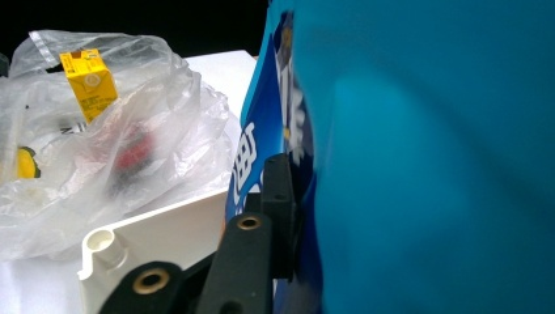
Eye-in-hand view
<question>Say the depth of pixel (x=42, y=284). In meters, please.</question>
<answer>0.242 meters.</answer>
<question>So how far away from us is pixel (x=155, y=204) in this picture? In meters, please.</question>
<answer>0.277 meters.</answer>
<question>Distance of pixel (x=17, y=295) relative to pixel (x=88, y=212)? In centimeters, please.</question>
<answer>10.1 centimeters.</answer>
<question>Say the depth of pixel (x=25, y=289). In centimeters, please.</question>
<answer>23.8 centimeters.</answer>
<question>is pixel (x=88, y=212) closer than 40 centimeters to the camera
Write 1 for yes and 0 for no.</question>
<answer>1</answer>
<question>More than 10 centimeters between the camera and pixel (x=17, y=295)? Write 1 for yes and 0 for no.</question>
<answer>1</answer>
